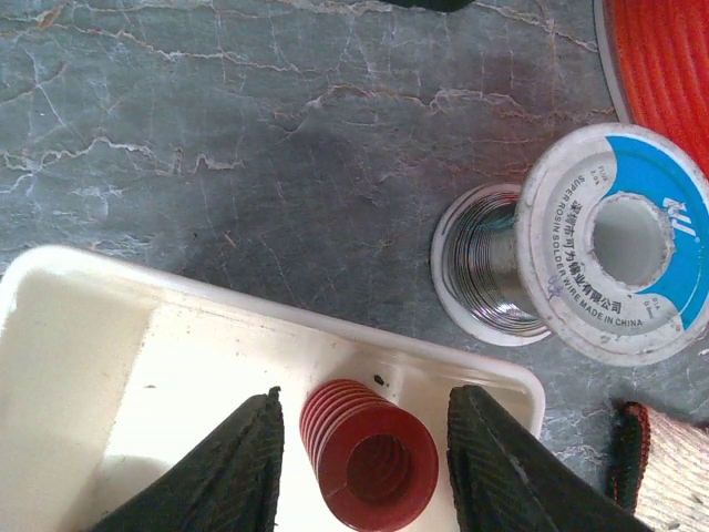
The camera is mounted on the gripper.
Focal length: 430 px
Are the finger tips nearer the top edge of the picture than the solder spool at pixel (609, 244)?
No.
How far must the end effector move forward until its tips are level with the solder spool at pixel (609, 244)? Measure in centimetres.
3.3 centimetres ahead.
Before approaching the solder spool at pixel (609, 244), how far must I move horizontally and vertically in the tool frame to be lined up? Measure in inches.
The gripper should go 2.6 inches right and 1.1 inches up.
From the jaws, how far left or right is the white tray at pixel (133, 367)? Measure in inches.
About 2.8 inches left.
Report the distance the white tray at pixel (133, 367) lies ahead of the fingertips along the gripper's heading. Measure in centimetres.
I'd say 3.5 centimetres.
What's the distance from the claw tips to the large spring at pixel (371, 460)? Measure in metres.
About 0.021 metres straight-line.
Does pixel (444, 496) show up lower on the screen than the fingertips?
Yes.
